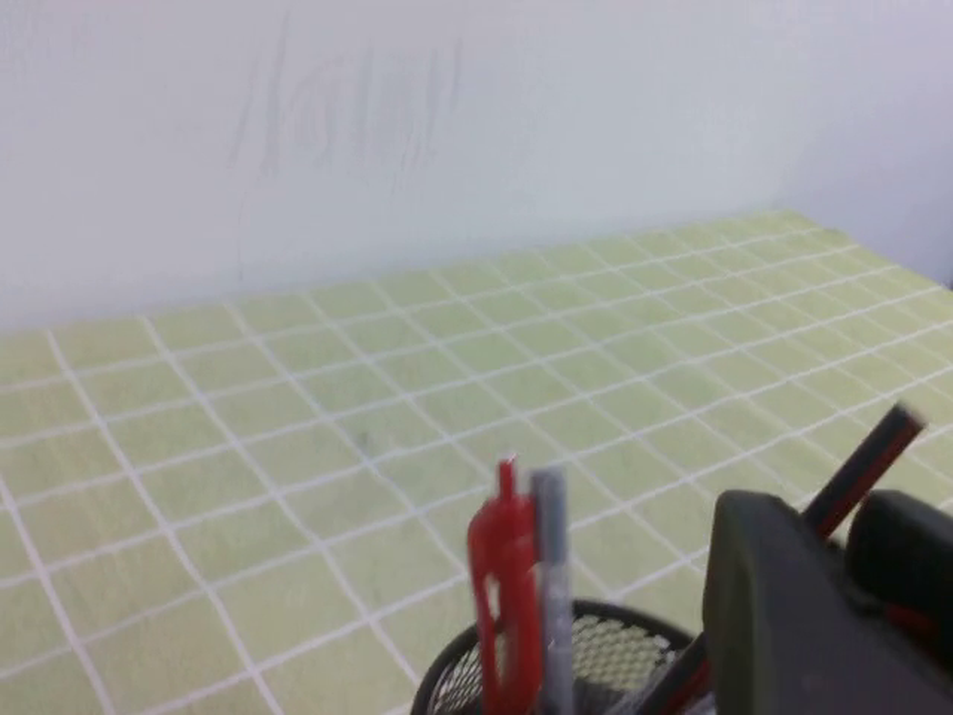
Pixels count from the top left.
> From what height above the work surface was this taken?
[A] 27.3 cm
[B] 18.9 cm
[A] 27.3 cm
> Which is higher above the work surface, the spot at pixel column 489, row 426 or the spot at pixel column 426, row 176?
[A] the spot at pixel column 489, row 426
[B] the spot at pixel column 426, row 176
[B] the spot at pixel column 426, row 176
